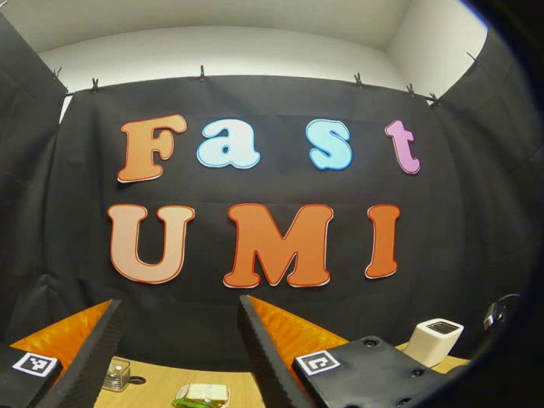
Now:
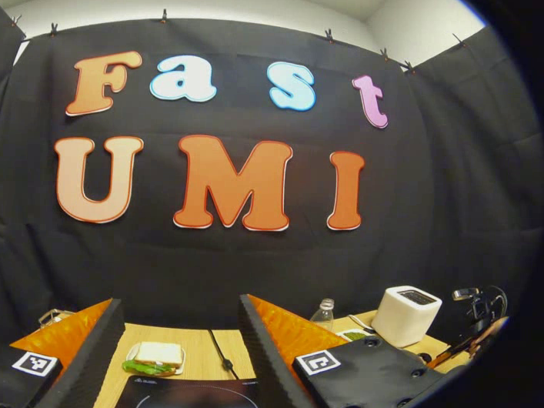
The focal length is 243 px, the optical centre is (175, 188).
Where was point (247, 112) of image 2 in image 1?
[289, 176]
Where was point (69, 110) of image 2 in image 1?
[121, 177]
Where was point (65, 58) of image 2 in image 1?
[110, 118]
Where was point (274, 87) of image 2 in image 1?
[313, 148]
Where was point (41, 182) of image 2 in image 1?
[92, 241]
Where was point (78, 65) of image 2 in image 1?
[125, 129]
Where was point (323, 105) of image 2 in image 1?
[359, 160]
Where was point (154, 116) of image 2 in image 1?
[202, 184]
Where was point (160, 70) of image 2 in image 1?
[205, 136]
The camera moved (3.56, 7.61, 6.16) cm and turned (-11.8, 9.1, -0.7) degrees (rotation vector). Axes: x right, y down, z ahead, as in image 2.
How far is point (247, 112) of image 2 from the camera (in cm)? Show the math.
Match in image 1: (289, 176)
Lens distortion: too large to triangulate
Depth by eye: about 74.2 cm
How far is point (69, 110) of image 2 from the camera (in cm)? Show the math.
Match in image 1: (121, 177)
Lens distortion: too large to triangulate
Depth by eye: about 78.2 cm
